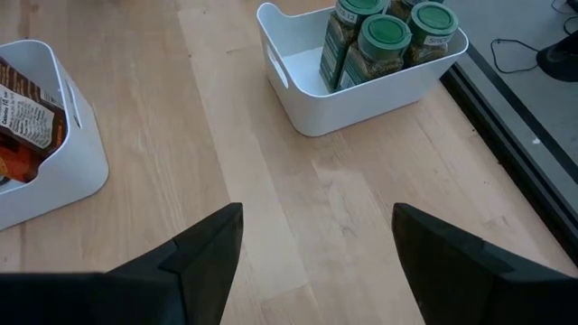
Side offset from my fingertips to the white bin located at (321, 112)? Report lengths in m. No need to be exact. 0.02 m to the right
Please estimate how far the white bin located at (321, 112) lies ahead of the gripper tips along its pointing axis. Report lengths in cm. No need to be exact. approx. 18 cm
